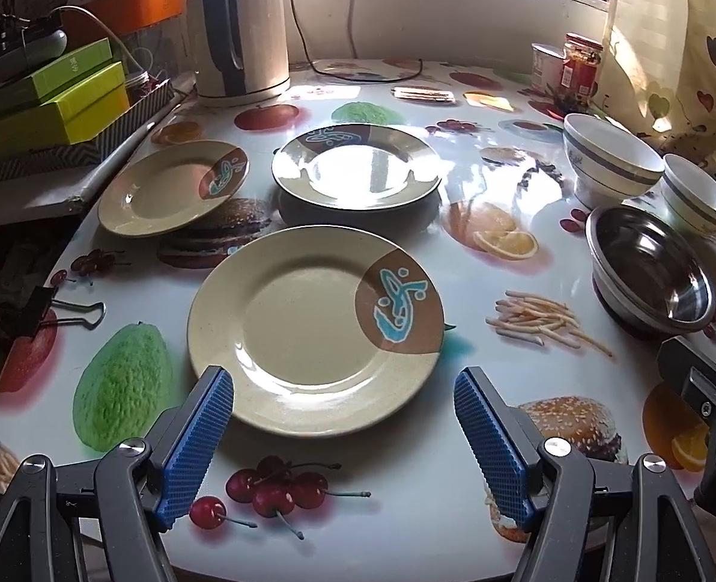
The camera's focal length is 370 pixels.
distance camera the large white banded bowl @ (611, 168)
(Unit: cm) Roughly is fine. roughly 24 centimeters
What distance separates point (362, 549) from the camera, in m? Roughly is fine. roughly 0.14 meters
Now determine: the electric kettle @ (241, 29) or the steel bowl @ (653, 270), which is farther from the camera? the electric kettle
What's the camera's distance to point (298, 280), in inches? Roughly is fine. roughly 9 inches
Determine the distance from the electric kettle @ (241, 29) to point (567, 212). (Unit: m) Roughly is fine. roughly 0.44 meters
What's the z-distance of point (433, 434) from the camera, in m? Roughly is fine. roughly 0.18 meters
